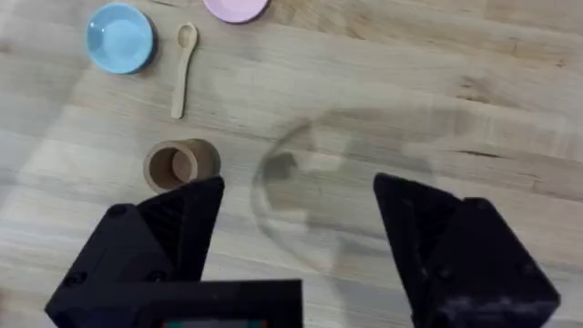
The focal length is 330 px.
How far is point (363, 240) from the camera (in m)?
0.398
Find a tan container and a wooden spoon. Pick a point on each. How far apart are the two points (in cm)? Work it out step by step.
Tan container: at (180, 164), depth ≈ 37.9 cm
Wooden spoon: at (182, 67), depth ≈ 38.7 cm
Difference across the image ≈ 11.2 cm
Depth difference = 38.7 - 37.9 = 0.8 cm
Total distance = √(difference across the image² + depth difference²) = √(11.2² + 0.8²) = 11.2 cm
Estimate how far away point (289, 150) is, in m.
0.393
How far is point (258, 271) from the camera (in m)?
0.407
